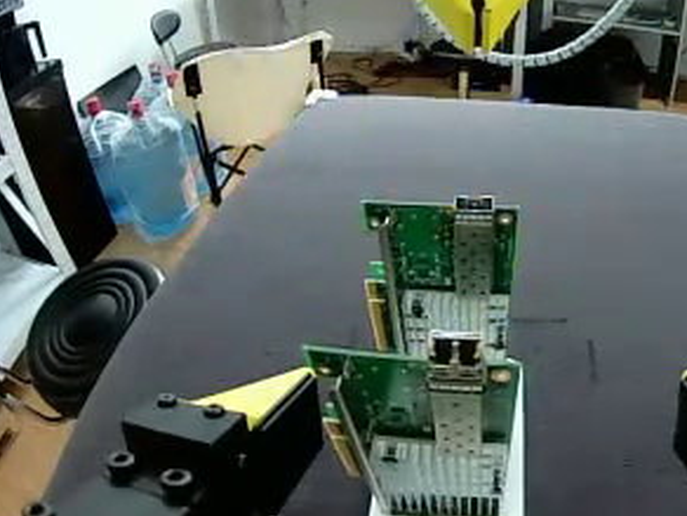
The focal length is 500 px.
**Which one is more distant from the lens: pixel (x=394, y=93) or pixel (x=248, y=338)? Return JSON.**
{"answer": "pixel (x=394, y=93)"}

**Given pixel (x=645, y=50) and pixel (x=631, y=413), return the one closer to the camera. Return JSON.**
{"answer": "pixel (x=631, y=413)"}

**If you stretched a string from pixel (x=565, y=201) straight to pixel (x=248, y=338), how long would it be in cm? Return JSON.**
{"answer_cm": 30.4}

